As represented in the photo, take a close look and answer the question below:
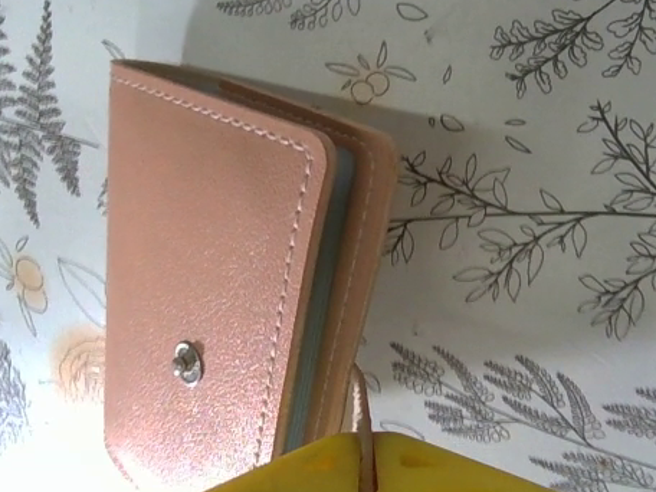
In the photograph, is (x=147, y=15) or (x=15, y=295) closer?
(x=147, y=15)

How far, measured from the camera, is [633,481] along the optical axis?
4.75 inches

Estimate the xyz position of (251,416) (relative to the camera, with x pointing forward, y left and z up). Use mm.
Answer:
(102, 14, -31)

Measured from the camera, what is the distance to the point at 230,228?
3.82 inches

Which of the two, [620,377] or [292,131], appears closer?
[292,131]

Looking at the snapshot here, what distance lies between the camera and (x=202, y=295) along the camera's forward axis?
105 mm

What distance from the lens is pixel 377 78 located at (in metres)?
0.119

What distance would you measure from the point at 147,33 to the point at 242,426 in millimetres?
94

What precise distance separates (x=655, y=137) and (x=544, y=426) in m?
0.067

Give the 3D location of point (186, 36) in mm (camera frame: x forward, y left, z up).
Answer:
(133, 33, 49)

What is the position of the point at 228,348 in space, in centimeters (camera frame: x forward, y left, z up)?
(10.3, 1.8, -1.9)

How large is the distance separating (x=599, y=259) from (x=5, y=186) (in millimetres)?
161

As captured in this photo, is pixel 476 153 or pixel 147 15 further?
pixel 147 15

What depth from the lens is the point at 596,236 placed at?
0.362 feet

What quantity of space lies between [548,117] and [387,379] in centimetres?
7.1

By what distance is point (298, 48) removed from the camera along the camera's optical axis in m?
0.123

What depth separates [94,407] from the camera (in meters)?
0.179

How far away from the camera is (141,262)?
0.396ft

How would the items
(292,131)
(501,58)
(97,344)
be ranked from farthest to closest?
(97,344)
(501,58)
(292,131)

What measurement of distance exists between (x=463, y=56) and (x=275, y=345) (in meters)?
0.067

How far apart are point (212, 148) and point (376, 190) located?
2.9 cm

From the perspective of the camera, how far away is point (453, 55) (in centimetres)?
11.1

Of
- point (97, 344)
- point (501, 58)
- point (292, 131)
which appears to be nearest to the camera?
point (292, 131)
